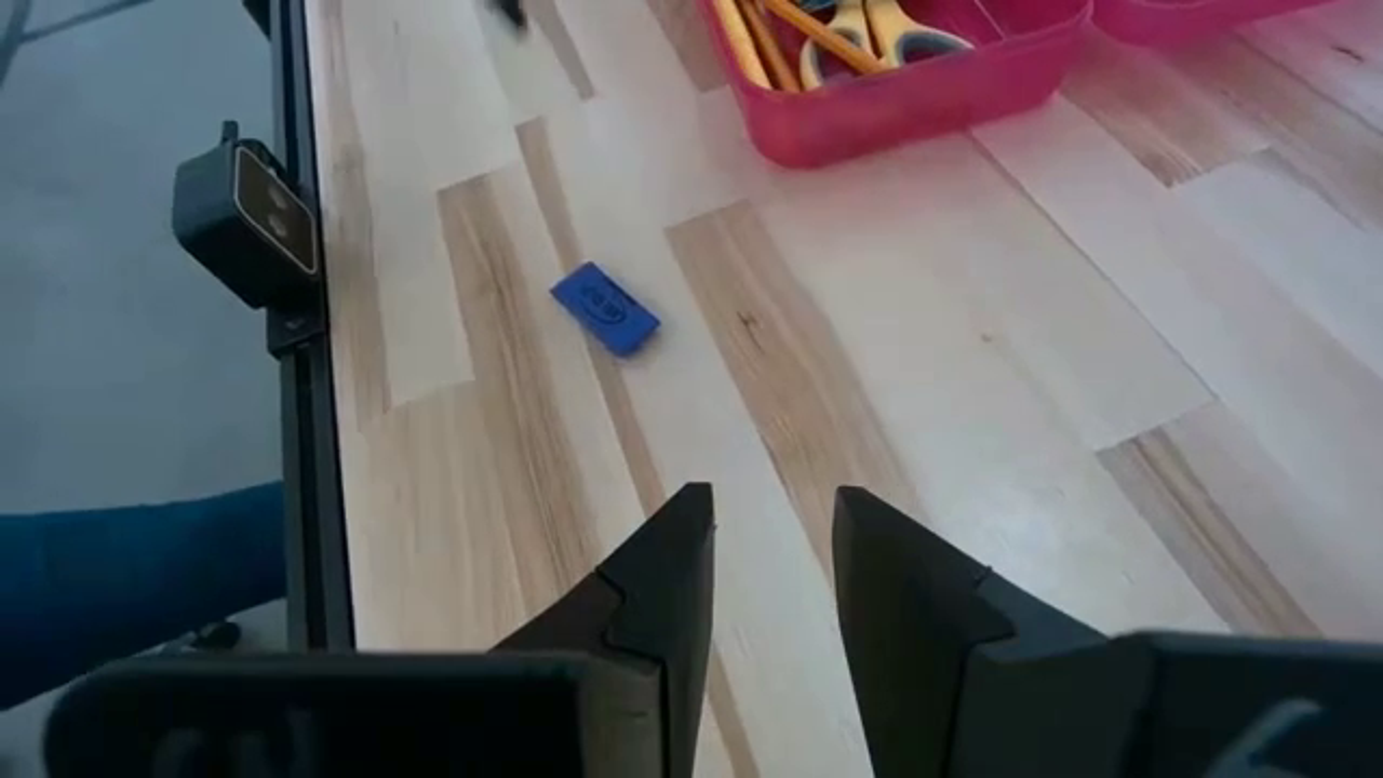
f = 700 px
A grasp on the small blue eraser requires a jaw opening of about 2.1 cm.
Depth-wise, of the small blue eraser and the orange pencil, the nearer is the small blue eraser.
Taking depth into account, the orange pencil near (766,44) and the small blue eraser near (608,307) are 14.5 cm apart.
